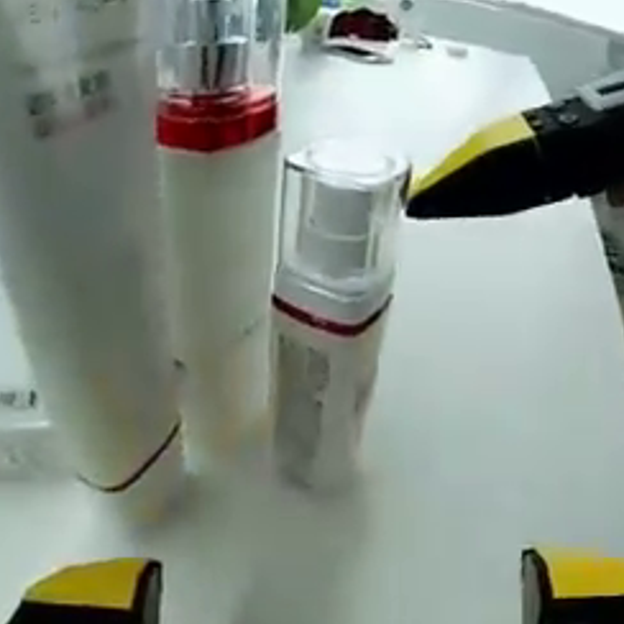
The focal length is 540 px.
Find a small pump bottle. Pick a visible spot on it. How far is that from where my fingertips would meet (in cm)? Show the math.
Where the fingertips would meet: at (318, 519), depth ≈ 12.4 cm
Small pump bottle: at (331, 313), depth ≈ 14.1 cm
Ahead = object depth - fingertip depth = 14.1 - 12.4 = 1.7 cm
Right of the fingertips ≈ 0.3 cm
Down from the fingertips ≈ -5.0 cm
Straight-line distance = √(ahead² + right² + down²) = √(1.7² + 0.3² + (-5.0)²) = 5.3 cm
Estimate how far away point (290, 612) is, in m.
0.154
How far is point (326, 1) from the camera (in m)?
1.172
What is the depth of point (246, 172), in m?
0.149
